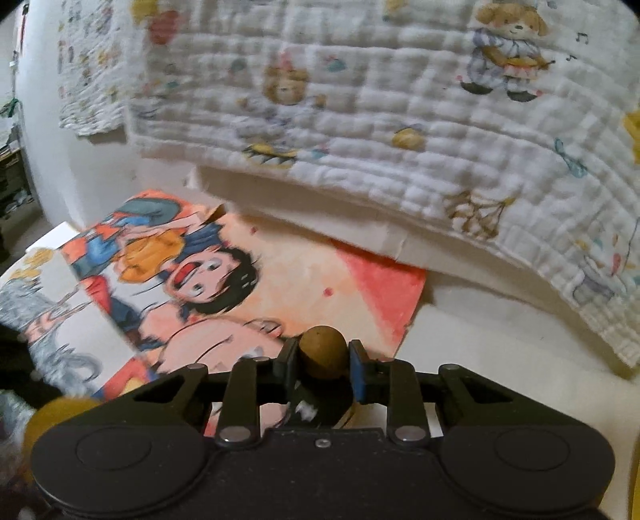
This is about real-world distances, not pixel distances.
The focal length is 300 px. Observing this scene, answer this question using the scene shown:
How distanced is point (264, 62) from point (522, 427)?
202 millimetres

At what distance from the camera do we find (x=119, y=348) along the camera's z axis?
163 millimetres

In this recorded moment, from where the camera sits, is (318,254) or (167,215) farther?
(167,215)

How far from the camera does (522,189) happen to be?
115mm

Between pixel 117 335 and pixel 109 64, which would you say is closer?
pixel 117 335

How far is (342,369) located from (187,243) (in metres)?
0.200

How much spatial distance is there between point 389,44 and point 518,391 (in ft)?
0.676

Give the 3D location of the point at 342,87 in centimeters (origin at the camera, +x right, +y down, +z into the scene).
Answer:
(1.0, -9.9, 13.6)

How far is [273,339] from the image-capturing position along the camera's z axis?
0.183 meters

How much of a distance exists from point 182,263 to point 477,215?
227 mm

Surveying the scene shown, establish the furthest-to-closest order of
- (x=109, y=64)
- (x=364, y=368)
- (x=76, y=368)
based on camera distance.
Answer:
(x=109, y=64) > (x=76, y=368) > (x=364, y=368)

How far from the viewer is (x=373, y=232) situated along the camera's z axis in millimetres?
189

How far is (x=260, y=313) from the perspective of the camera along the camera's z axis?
0.200 meters

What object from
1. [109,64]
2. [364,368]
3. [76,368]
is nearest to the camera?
[364,368]

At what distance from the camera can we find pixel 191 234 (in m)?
0.271

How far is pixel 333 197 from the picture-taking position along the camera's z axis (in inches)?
7.19

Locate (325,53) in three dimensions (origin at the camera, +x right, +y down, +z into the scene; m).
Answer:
(0.001, -0.118, 0.128)

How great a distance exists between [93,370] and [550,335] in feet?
1.015

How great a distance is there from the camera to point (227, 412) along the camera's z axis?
6.2cm

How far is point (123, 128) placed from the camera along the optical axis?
1.028ft

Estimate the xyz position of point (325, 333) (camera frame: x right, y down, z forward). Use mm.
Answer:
(1, 26, 135)

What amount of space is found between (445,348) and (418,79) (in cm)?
15.6

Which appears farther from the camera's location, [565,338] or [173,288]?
[173,288]
